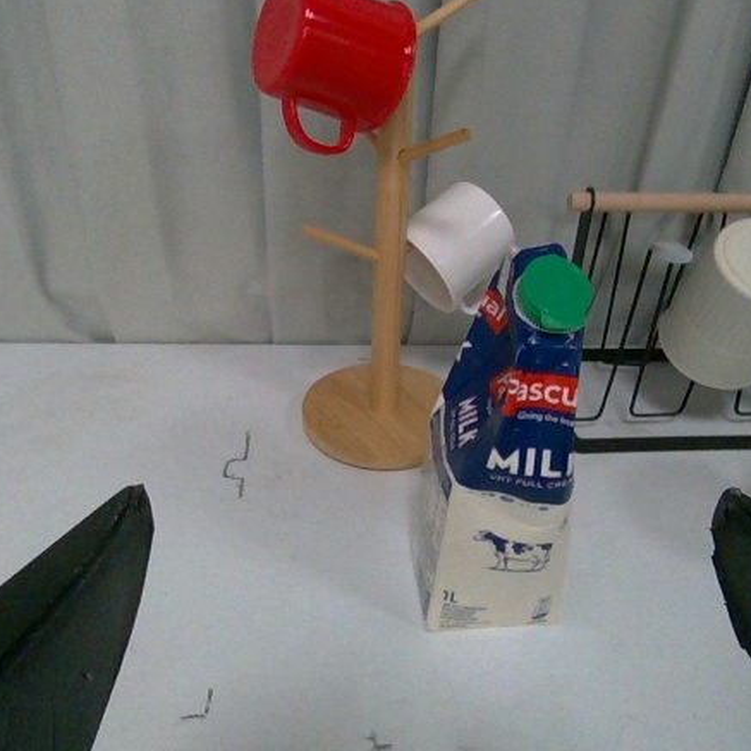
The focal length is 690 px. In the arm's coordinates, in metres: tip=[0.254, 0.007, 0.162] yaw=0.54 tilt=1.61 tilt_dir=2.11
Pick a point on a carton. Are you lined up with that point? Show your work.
Carton: at (495, 476)
Where the gripper would land if lowered vertically: below the picture
Error right in the picture ≈ 0.057 m
Error up in the picture ≈ 0.163 m
Picture right, in the arm's axes = (cos(yaw), sin(yaw)) = (cos(0.54), sin(0.54)) = (0.858, 0.514)
Picture up, in the arm's axes = (-sin(yaw), cos(yaw)) = (-0.514, 0.858)
Move = error right × picture right + error up × picture up = 0.057 × (0.858, 0.514) + 0.163 × (-0.514, 0.858) = (-0.035, 0.169) m
Target = tip + move = (0.254, 0.007) + (-0.035, 0.169) = (0.219, 0.176) m
Length of the move = √((-0.035)² + 0.169²) = 0.173 m
Lined up (within 0.02 m)? 0.173 ≥ 0.02, so no
